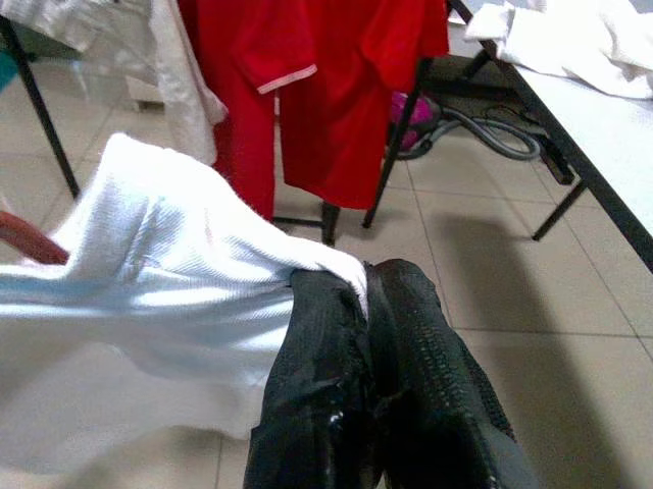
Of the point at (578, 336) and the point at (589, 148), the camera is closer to the point at (589, 148).
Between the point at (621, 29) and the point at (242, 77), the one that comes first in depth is the point at (621, 29).
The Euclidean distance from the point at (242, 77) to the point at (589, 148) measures 20.8 inches.
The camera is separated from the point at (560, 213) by 45.3 inches.
